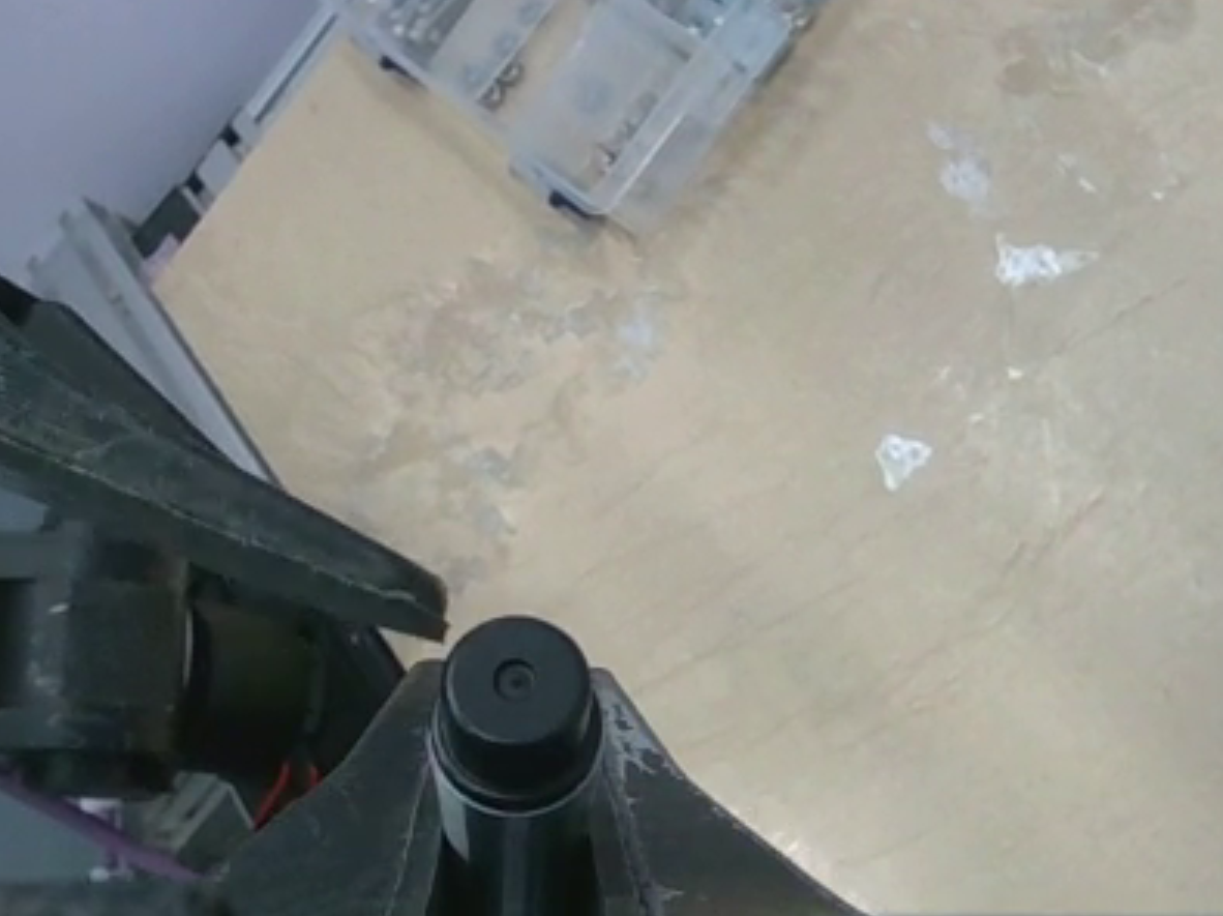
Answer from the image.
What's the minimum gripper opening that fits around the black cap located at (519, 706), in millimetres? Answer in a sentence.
The width across the black cap located at (519, 706) works out to 12 millimetres.
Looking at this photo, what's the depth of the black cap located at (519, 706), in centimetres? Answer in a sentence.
From where the picture was taken, the black cap located at (519, 706) is about 10.1 centimetres away.
